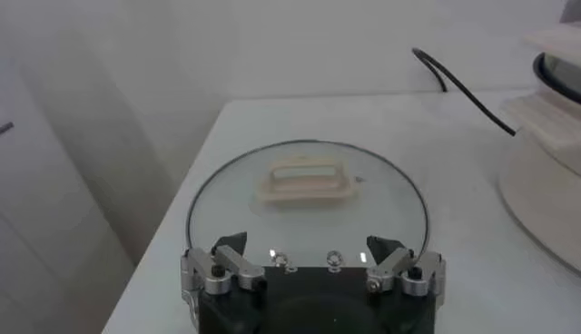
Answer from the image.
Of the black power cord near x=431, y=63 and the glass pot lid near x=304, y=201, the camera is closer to the glass pot lid.
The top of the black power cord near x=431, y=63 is 10.2 cm above the work surface.
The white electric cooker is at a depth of 28.5 cm.
